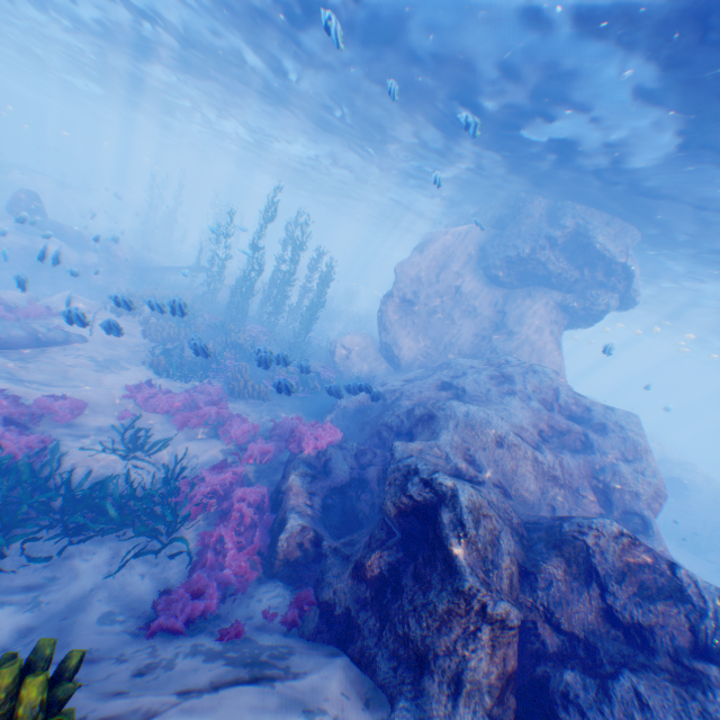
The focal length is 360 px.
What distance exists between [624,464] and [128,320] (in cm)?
1970

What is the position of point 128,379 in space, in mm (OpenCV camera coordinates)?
(-8017, 683, 12484)

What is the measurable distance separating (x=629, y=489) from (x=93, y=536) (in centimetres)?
1215

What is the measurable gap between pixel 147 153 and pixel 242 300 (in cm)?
8254

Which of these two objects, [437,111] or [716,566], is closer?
[437,111]

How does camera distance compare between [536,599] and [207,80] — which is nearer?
[536,599]

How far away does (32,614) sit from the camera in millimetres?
5316

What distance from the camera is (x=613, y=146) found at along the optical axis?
11297 millimetres

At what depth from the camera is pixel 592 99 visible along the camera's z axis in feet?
31.7

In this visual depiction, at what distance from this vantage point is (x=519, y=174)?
52.2 ft

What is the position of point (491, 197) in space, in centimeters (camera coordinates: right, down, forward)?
(732, -907, 2009)

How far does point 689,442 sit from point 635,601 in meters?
88.2

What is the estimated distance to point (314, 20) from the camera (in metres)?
11.1

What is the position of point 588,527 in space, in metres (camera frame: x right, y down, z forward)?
(3.55, 2.59, 5.58)

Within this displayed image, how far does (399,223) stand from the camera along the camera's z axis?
129ft

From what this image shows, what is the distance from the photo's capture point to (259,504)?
8.27 meters

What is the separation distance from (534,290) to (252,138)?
980 inches

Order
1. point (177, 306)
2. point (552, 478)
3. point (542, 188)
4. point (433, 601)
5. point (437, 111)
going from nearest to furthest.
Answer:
point (433, 601), point (552, 478), point (177, 306), point (437, 111), point (542, 188)

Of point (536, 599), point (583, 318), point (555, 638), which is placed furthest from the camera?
point (583, 318)

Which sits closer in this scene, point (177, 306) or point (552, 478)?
point (552, 478)

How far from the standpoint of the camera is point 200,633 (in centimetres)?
520

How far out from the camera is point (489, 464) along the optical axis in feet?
25.5

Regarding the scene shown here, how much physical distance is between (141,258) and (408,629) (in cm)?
3040
